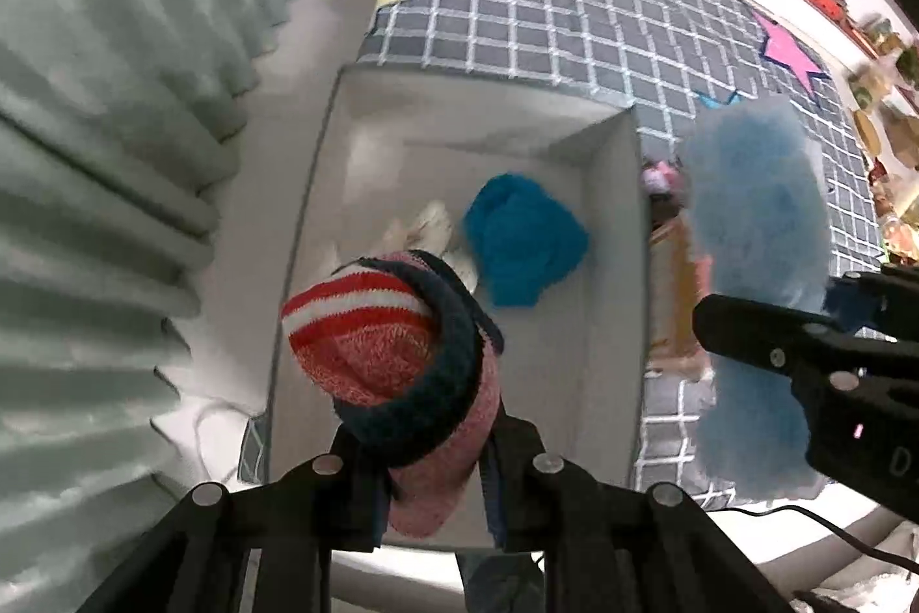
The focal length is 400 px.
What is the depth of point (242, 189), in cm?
90.9
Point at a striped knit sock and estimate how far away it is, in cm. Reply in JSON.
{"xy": [393, 359], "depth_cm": 8.1}
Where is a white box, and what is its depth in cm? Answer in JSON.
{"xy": [614, 131], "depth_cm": 26.1}
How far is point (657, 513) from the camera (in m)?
0.060
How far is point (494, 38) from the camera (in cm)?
35.7
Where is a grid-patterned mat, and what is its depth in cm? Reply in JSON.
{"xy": [575, 21], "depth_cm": 36.7}
